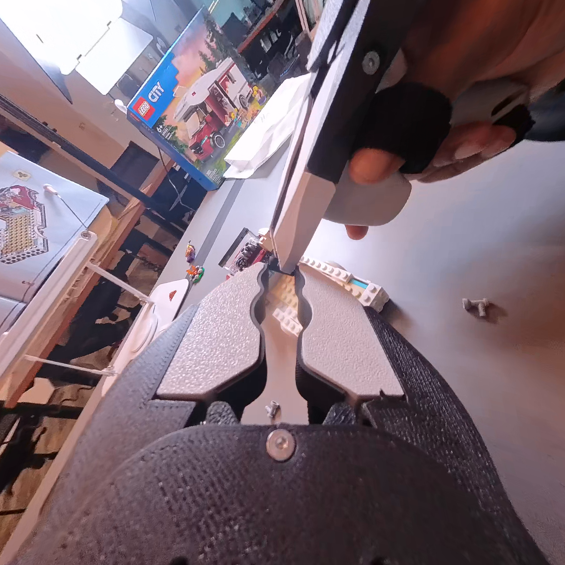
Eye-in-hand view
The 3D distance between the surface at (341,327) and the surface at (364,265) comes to 13 centimetres.
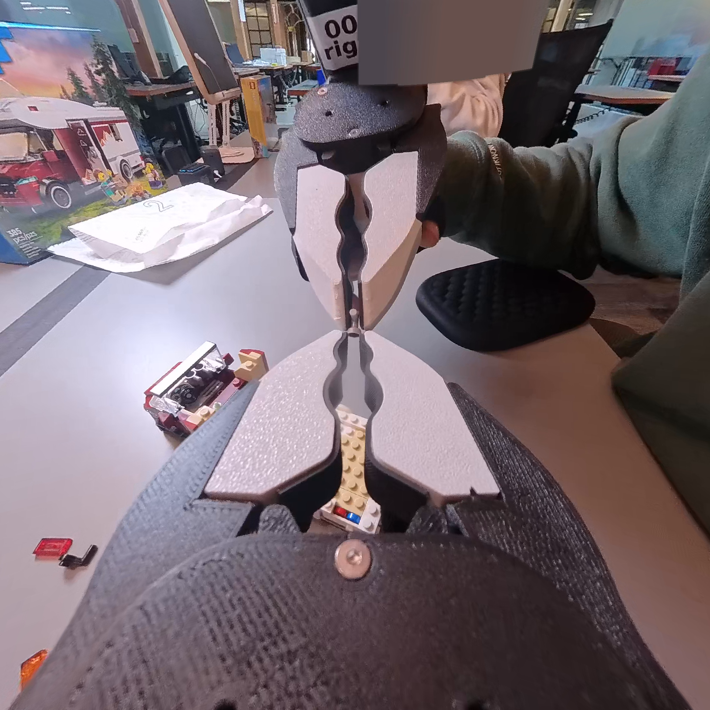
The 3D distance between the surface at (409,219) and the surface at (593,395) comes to 23 centimetres.
